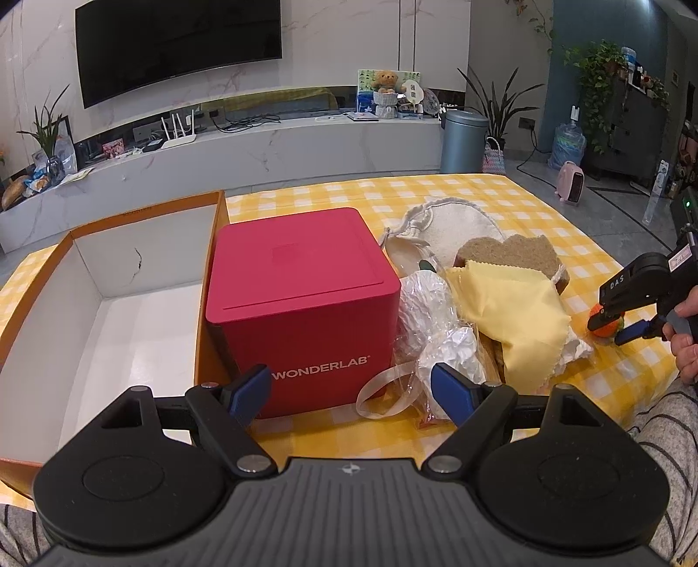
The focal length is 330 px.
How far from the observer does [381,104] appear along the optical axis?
1.642 m

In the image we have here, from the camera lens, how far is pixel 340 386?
0.803 ft

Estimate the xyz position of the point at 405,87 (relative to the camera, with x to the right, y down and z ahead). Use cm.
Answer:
(33.0, -119.6, 164.0)

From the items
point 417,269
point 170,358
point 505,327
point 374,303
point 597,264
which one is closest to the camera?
point 374,303

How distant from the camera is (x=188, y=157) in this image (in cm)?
144.7

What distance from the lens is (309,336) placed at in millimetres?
201

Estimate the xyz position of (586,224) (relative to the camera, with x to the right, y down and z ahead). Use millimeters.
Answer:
(1283, -365, 1415)

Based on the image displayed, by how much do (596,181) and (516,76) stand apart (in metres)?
1.113

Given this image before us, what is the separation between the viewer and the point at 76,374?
0.875ft

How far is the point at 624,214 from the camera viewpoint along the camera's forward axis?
1.587m

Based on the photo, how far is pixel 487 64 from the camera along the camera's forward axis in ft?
5.483

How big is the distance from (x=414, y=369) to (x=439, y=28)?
212.6 centimetres

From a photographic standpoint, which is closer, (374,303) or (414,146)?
(374,303)

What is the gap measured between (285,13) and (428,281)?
1.849 metres

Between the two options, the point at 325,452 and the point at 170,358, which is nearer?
the point at 325,452

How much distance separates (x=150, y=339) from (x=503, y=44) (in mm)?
2503

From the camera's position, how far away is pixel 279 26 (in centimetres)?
124.8

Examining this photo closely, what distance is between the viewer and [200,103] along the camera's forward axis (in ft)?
4.880

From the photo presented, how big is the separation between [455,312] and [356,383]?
0.094 m

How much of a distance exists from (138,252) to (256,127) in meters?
1.471

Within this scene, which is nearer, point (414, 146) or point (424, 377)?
point (424, 377)

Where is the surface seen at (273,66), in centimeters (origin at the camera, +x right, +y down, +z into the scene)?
(-41.9, -123.9, 146.5)

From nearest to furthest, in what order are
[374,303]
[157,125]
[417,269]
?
1. [374,303]
2. [417,269]
3. [157,125]
